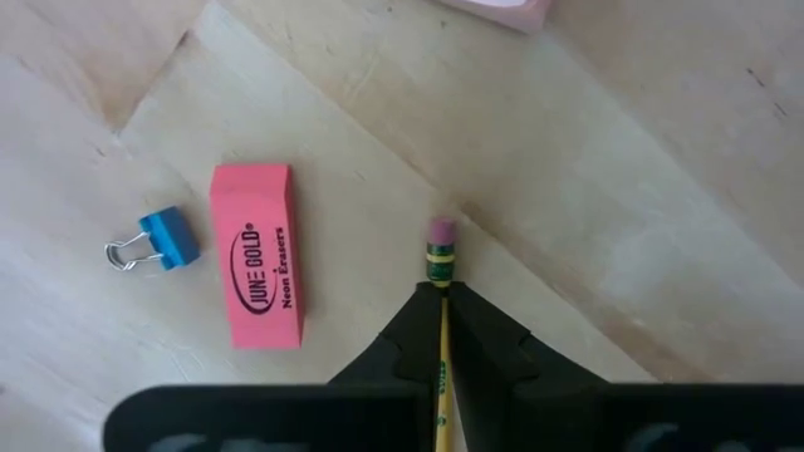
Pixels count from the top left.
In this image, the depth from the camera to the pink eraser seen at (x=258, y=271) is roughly 10 centimetres.
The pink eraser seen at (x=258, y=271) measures 2 centimetres across.
